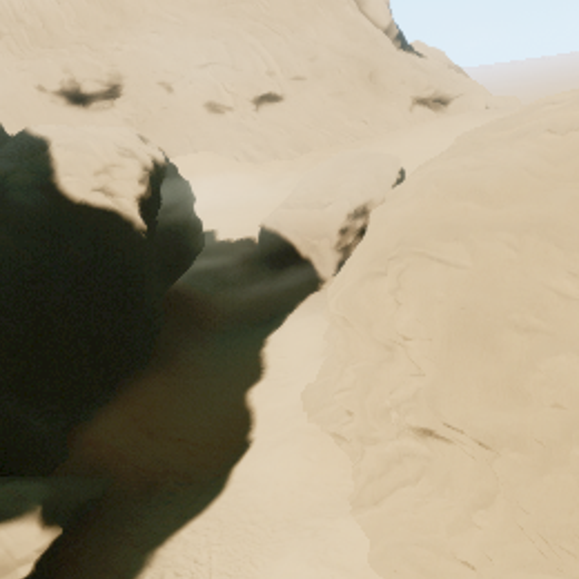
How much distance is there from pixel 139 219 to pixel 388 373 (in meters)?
18.0

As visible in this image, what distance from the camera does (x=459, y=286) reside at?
18027mm

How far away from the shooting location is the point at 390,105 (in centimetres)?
6836

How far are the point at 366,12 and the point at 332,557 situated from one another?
6743cm

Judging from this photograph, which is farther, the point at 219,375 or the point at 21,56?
the point at 21,56

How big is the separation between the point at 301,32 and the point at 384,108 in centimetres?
1173

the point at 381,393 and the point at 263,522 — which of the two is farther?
the point at 263,522

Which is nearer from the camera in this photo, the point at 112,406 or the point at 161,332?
the point at 112,406

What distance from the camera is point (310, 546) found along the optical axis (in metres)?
22.6

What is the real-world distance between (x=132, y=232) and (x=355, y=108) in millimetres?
39812

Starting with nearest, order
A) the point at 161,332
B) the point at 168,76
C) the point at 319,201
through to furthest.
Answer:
the point at 161,332, the point at 319,201, the point at 168,76

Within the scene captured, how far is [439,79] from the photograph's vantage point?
71.0 metres

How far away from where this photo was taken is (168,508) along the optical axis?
28.3 m

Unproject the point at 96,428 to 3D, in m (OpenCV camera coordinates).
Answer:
(-7.67, 5.96, 32.05)

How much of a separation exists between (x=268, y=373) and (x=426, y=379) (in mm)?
15756

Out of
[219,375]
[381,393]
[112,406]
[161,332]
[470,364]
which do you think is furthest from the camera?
[161,332]

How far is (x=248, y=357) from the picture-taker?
120 ft

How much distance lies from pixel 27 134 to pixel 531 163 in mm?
28640

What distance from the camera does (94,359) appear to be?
114ft

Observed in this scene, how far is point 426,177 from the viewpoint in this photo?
2113 cm

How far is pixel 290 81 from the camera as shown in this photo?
7138 cm

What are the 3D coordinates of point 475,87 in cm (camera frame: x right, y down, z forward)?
(1973, -2103, 7446)

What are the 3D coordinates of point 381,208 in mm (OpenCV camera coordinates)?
(2964, -2470, 22254)
